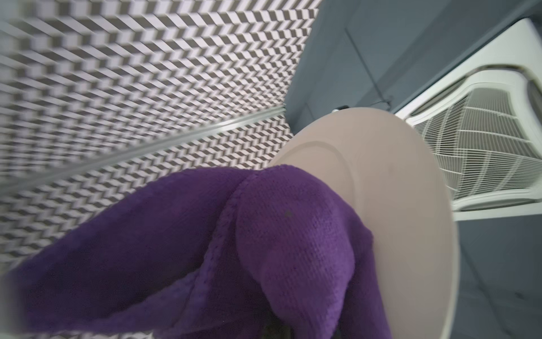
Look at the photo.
**How far back from the lens is the spot at x=151, y=142?
1. 118.8cm
2. 68.9cm
3. 353.1cm
4. 204.8cm**
2

**is the camera less than 200cm away from the spot at x=199, y=134
1. Yes
2. No**
1

**I'm trying to figure out how much farther back the spot at x=258, y=29 is than the spot at x=110, y=28. Any idea?
1. 30.9cm
2. 15.7cm
3. 22.0cm
4. 11.1cm**
2

**Tell me how far it is between the spot at x=178, y=130 and the spot at x=246, y=132.
1. 38.0cm
2. 26.1cm
3. 17.9cm**
2

